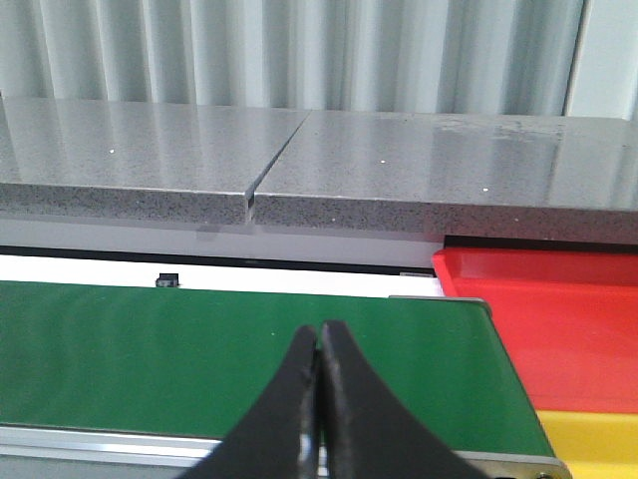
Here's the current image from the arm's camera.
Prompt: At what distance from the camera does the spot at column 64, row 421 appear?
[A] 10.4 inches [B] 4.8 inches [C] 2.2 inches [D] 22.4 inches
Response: A

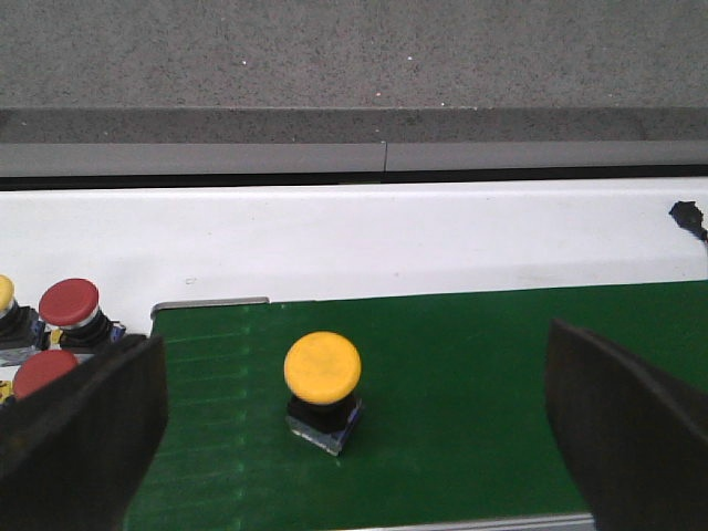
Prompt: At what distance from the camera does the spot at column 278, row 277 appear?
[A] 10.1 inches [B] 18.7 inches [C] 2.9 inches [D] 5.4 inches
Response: B

